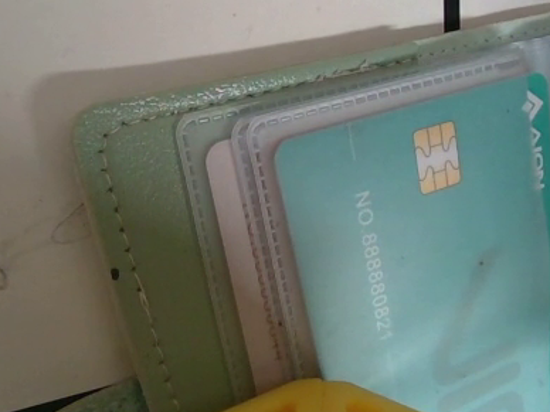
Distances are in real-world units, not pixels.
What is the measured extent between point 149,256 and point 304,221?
2.4 centimetres

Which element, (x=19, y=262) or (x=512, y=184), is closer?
(x=19, y=262)

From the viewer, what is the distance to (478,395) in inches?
4.20

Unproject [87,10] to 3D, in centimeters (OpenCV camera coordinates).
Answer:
(-2.5, -2.6, 7.7)

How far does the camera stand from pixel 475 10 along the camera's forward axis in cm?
10.4

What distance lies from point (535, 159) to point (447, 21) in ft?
0.100

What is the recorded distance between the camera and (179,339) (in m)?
0.086

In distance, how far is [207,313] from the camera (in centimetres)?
8.7

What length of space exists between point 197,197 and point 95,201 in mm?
14

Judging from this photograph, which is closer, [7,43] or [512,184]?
[7,43]

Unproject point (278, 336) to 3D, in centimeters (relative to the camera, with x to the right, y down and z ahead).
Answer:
(0.1, 2.1, 9.2)

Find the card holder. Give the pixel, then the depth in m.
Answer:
[139, 242], 0.082 m

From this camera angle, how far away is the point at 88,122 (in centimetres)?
7.8

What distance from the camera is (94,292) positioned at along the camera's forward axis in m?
0.083

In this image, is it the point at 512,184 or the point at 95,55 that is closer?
the point at 95,55

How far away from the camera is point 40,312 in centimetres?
8.0

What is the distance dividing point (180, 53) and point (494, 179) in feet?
0.192

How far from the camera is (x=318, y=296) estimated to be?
0.090 metres
